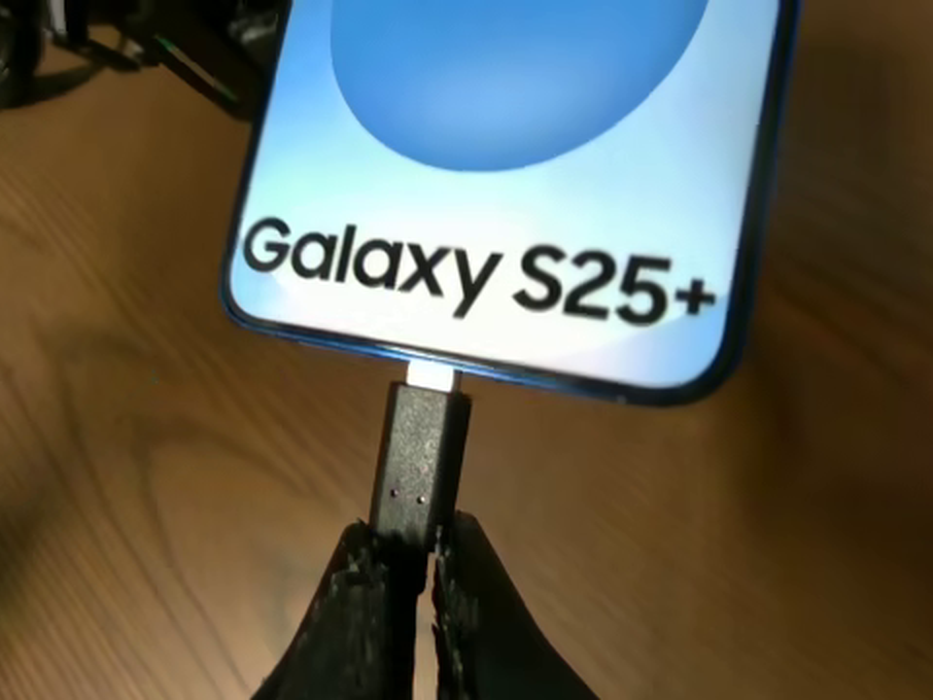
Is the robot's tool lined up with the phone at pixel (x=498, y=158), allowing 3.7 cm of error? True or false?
False.
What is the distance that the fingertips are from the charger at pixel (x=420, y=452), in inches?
About 1 in straight-line.
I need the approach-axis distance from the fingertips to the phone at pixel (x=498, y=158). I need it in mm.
Still 7 mm.
